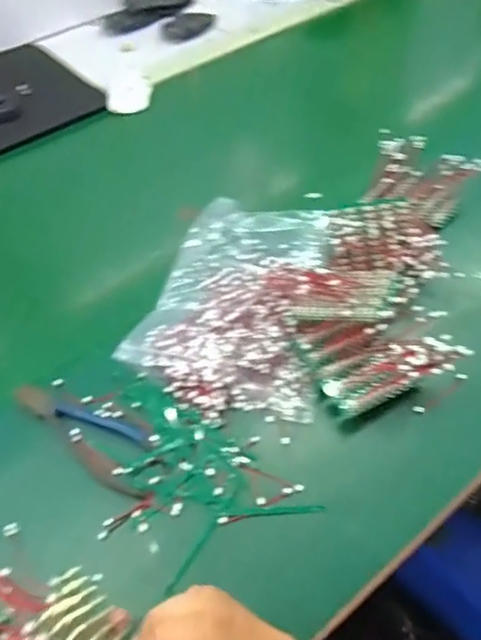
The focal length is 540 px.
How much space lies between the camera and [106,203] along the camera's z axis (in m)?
0.818

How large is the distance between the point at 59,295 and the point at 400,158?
492 mm

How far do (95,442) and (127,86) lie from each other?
1.960 ft

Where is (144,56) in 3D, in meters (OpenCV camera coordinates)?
(-0.164, -0.449, 0.918)

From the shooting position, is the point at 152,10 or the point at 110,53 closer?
the point at 110,53

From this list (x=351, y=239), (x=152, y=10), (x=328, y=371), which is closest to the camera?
(x=328, y=371)

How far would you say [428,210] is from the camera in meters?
0.587

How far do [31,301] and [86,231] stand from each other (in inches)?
5.14

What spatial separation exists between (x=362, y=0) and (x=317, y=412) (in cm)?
89.8

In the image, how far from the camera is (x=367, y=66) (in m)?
1.035

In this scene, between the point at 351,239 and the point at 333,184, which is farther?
the point at 333,184

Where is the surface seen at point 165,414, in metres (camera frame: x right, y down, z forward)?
(-0.062, 0.078, 0.451)

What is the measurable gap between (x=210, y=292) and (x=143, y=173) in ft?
1.298

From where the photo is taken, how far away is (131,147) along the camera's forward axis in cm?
83.3

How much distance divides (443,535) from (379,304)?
1.541 ft

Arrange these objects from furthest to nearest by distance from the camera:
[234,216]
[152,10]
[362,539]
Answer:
[152,10] → [234,216] → [362,539]

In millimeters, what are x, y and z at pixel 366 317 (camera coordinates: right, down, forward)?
(101, -2, 435)

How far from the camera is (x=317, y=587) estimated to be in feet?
1.367

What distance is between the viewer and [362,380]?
0.450m

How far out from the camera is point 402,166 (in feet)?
1.857

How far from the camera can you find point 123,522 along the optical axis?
40.5 centimetres

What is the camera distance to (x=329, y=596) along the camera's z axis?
1.357 ft
